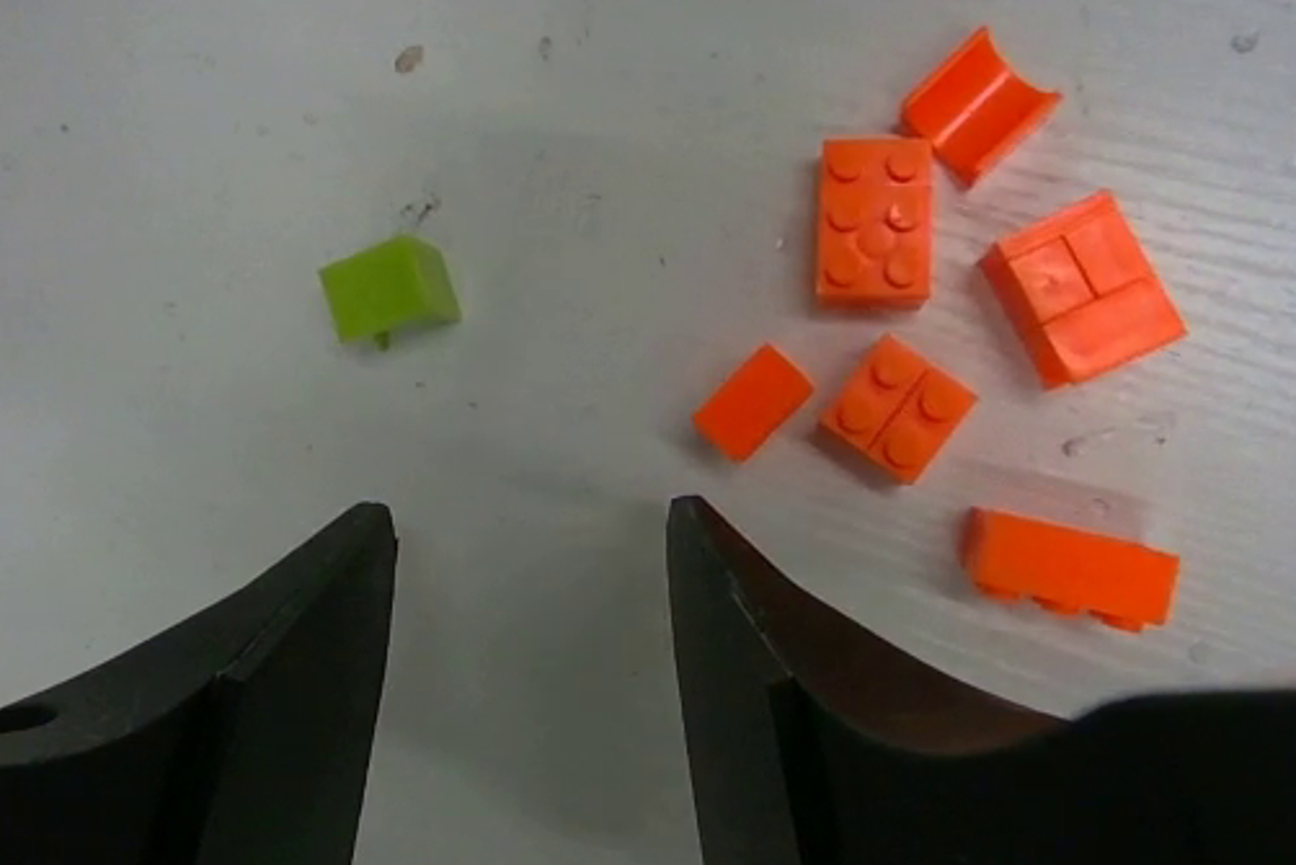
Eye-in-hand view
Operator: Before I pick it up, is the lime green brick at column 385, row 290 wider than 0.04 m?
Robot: no
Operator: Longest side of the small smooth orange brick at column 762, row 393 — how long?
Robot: ~0.016 m
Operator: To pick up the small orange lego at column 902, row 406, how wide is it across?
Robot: ~0.016 m
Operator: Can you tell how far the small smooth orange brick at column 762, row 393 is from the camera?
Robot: ~0.148 m
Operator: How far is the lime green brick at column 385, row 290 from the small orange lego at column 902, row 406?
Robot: ~0.080 m
